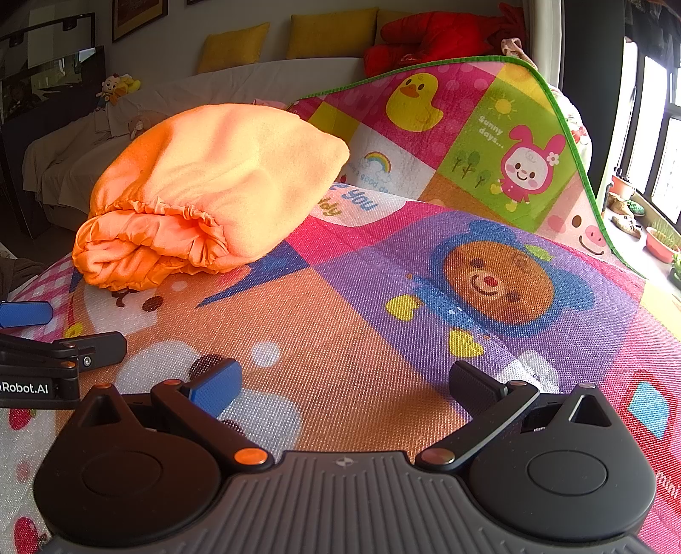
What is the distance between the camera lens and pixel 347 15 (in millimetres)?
934

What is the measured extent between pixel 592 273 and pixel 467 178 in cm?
29.8

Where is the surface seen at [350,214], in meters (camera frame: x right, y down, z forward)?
(0.004, -0.064, 0.272)

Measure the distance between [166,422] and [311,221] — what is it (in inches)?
8.43

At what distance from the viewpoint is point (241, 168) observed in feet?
0.688

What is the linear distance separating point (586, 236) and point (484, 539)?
20.16 inches

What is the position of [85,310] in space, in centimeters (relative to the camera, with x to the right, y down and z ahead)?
(-19.4, 1.7, 17.7)

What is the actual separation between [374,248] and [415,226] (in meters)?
0.044

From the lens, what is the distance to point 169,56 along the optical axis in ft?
4.199

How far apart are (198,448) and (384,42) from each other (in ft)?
4.225

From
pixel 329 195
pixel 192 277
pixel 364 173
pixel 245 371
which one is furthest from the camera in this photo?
pixel 364 173

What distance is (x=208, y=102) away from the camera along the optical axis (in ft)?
3.922

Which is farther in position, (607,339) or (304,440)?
(607,339)

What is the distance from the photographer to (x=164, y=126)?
19.5 cm

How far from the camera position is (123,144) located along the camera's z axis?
1075 mm

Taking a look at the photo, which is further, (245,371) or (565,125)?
(565,125)

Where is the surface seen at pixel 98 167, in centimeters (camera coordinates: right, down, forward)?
(-98.9, -48.2, 91.2)

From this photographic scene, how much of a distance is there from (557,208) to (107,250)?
556 millimetres

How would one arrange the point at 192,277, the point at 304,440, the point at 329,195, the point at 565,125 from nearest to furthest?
the point at 304,440, the point at 192,277, the point at 329,195, the point at 565,125

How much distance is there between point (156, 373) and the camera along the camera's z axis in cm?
14.4

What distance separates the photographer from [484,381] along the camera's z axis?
0.101 m

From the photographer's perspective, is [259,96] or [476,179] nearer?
[476,179]

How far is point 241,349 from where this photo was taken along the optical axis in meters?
0.161
